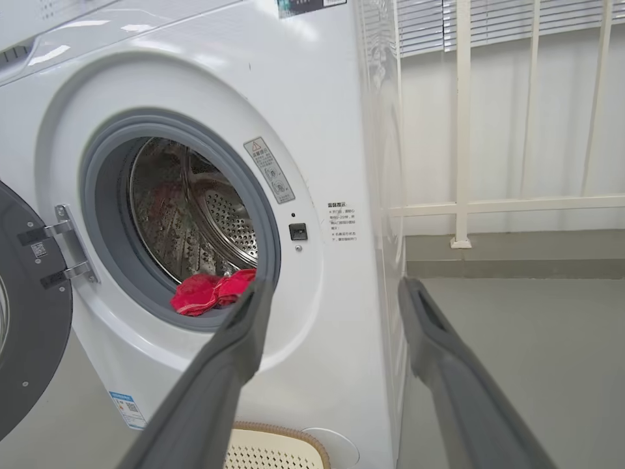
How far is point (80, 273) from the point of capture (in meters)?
0.54

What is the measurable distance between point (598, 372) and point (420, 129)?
96.3cm

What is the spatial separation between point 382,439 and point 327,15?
55.2cm

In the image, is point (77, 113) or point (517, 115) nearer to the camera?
point (77, 113)

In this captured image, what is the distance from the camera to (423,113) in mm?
1236

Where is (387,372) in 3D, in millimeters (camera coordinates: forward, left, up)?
(431, -104, -194)

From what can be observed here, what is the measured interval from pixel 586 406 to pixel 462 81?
3.239 ft

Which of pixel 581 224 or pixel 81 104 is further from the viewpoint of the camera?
pixel 581 224

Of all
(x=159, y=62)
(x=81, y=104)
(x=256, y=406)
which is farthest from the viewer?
(x=256, y=406)

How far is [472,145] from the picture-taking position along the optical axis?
121.7 centimetres

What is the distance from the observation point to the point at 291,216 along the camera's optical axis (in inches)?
15.94

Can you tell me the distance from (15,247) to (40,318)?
4.44 inches

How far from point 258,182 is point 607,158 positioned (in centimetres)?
127.7

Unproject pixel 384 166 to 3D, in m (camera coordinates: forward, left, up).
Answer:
(0.436, -0.097, 0.092)

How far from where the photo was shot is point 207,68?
14.08 inches

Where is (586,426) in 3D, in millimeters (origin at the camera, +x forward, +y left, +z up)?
(544, -525, -366)

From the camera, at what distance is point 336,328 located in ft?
1.37

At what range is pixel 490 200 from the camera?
4.095 feet

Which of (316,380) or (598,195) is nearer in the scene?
(316,380)

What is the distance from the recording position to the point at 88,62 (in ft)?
1.33

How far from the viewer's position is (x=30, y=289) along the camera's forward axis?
481mm

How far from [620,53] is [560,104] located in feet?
0.68

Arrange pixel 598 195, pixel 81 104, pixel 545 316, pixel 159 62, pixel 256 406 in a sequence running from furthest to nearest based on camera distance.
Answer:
pixel 598 195
pixel 545 316
pixel 256 406
pixel 81 104
pixel 159 62
